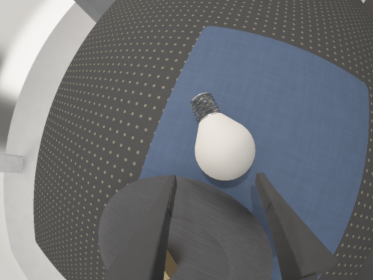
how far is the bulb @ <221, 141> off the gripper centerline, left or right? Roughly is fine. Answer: 3 mm to the right
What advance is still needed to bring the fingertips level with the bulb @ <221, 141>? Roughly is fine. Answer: 10 mm
